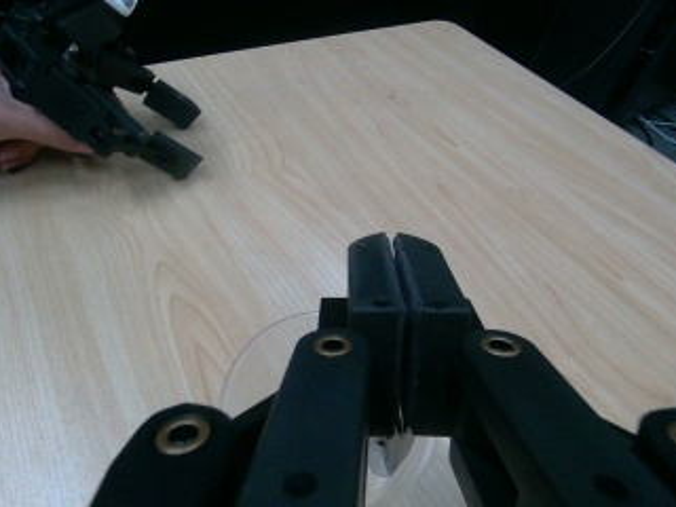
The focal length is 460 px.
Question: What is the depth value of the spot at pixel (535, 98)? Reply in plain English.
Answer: About 20.0 inches from the camera.

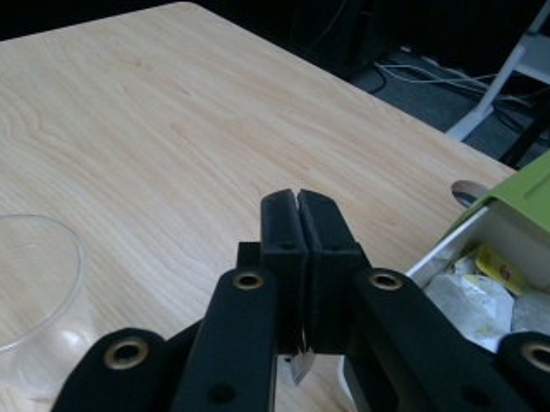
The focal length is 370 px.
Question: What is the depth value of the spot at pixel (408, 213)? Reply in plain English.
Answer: About 14.2 inches from the camera.

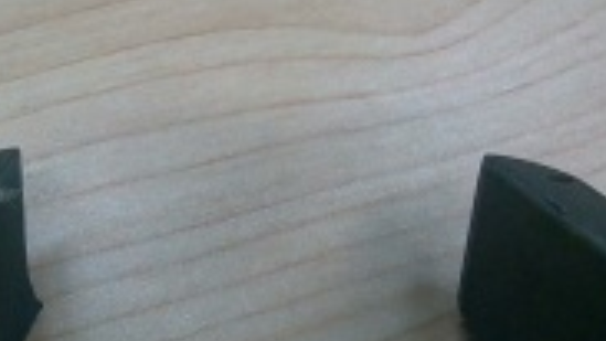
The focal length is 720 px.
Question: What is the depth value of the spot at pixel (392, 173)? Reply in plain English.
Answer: About 4.8 inches from the camera.

